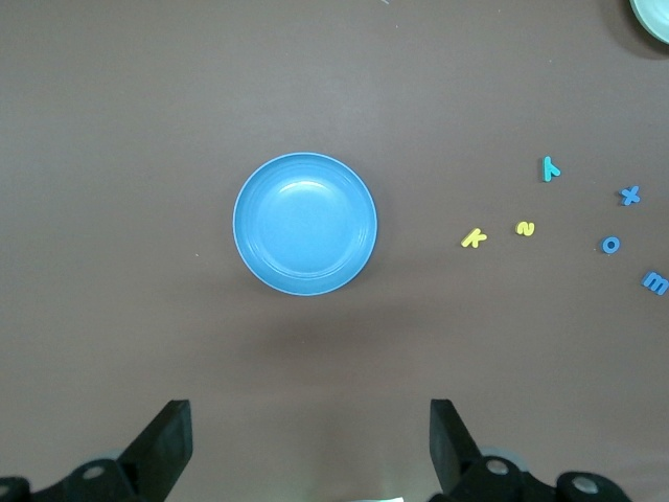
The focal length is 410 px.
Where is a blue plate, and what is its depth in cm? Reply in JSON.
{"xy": [305, 213], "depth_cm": 57.0}
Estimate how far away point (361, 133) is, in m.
0.559
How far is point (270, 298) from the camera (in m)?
0.600
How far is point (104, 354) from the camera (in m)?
0.611
